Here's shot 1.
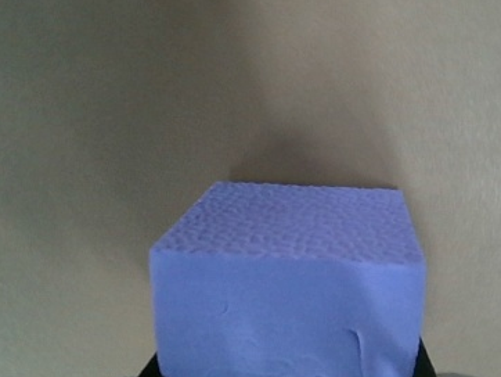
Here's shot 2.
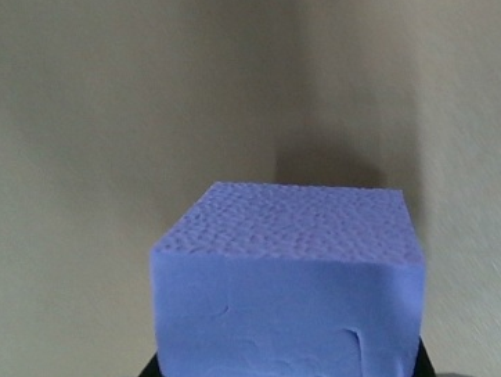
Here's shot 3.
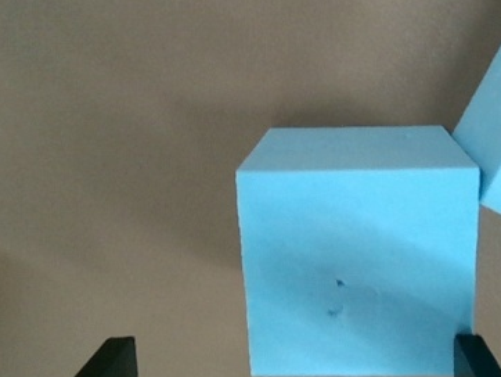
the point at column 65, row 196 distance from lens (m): 0.217
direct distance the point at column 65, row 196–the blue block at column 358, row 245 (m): 0.126
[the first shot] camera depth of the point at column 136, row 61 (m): 0.175
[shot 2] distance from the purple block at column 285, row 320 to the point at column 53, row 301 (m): 0.129
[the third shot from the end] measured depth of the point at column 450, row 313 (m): 0.174
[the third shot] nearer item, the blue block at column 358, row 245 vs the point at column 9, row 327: blue block at column 358, row 245
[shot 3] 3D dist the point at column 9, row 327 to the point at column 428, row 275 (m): 0.179
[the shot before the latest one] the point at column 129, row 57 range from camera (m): 0.188
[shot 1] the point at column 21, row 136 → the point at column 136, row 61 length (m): 0.048
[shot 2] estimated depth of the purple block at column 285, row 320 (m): 0.114
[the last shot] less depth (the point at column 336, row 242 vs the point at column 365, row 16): point at column 336, row 242
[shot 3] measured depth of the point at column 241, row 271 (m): 0.213
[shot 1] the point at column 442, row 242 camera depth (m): 0.169
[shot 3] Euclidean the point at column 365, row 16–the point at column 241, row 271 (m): 0.106
